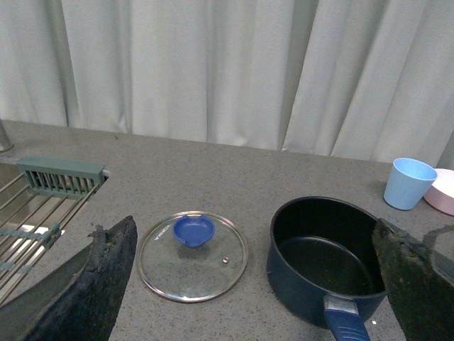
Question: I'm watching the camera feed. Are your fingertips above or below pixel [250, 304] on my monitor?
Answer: above

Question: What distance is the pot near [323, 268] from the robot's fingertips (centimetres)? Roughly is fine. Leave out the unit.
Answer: 37

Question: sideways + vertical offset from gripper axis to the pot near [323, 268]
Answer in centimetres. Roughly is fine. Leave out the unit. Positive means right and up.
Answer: (14, -27)

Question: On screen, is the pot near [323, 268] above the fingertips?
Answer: no

